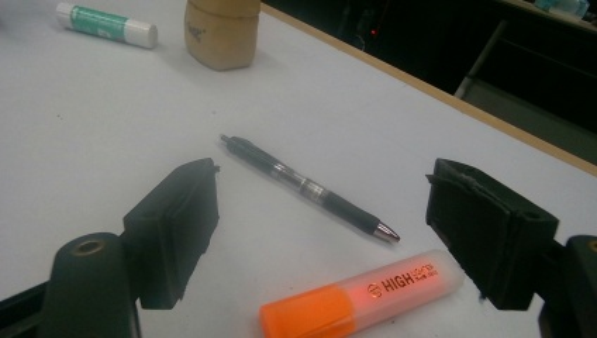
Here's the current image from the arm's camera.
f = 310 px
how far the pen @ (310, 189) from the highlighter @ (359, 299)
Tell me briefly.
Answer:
The actual distance between the pen @ (310, 189) and the highlighter @ (359, 299) is close to 83mm.
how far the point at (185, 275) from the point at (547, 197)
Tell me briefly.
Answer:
The actual distance between the point at (185, 275) and the point at (547, 197) is close to 328mm.
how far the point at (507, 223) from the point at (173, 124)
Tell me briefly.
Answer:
The actual distance between the point at (507, 223) and the point at (173, 124) is close to 237mm.
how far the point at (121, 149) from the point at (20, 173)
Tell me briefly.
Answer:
The actual distance between the point at (121, 149) and the point at (20, 173) is close to 55mm.
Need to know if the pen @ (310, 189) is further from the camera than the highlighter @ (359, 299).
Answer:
yes
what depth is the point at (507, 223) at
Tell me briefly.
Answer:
The point at (507, 223) has a depth from the camera of 66mm.
